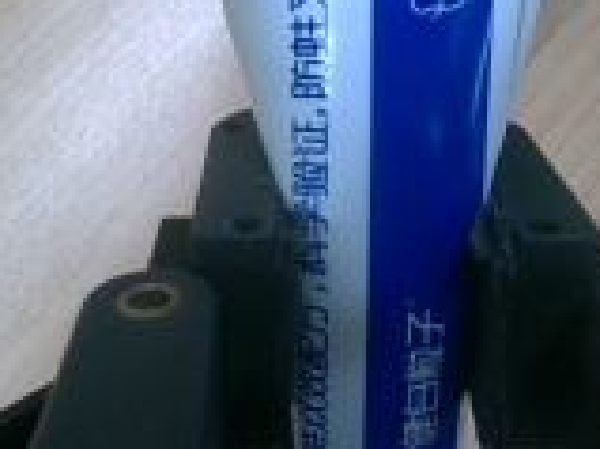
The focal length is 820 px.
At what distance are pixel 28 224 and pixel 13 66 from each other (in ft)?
0.121

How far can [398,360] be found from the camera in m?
0.090

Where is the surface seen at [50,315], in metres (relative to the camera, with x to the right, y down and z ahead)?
(-0.057, 0.020, 0.188)

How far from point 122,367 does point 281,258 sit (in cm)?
2.1

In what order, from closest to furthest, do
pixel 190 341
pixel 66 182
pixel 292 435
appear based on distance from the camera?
pixel 190 341 < pixel 292 435 < pixel 66 182

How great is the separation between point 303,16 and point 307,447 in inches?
1.88

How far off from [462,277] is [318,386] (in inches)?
0.78

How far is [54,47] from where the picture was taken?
0.619ft

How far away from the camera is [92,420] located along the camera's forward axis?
62 mm

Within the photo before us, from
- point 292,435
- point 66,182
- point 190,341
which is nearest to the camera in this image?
point 190,341

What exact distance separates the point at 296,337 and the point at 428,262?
16mm

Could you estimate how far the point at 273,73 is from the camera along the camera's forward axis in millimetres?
83

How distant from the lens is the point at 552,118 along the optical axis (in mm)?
195

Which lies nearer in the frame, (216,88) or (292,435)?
(292,435)

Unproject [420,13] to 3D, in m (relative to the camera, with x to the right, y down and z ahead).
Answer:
(0.012, -0.020, 0.078)

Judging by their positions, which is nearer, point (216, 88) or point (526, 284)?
point (526, 284)

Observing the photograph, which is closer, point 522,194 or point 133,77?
point 522,194

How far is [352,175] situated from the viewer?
0.275 ft

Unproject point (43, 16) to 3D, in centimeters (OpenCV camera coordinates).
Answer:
(-6.0, -4.8, 18.9)

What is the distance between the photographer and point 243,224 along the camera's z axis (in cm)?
8.3

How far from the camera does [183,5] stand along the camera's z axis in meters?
0.190

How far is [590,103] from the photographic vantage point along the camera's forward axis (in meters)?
0.196
